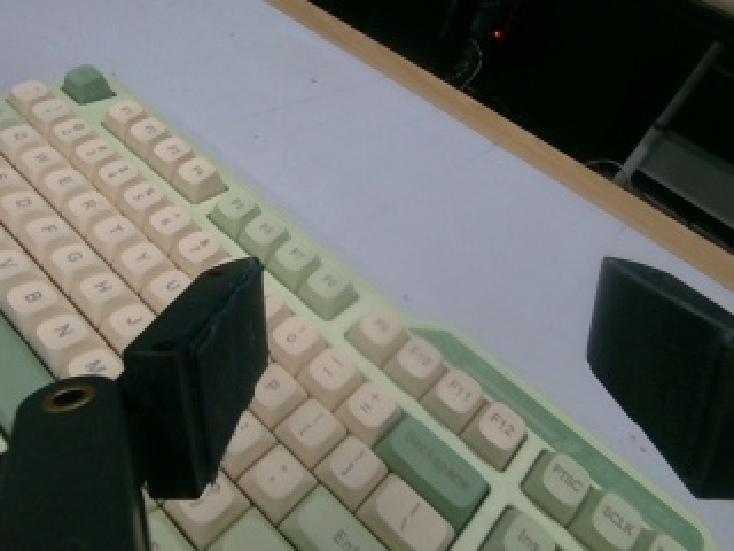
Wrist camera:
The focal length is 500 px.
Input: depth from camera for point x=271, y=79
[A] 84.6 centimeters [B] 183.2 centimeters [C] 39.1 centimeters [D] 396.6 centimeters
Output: [C] 39.1 centimeters
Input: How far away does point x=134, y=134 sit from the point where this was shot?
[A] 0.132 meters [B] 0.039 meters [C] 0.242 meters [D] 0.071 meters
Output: [C] 0.242 meters
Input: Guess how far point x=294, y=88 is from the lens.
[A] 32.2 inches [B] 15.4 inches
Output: [B] 15.4 inches
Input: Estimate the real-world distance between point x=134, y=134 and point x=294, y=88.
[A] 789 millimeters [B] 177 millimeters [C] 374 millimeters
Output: [B] 177 millimeters
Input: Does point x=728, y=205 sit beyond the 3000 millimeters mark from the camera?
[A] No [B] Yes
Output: [A] No
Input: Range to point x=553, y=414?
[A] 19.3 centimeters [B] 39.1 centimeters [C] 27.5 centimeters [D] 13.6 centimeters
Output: [A] 19.3 centimeters
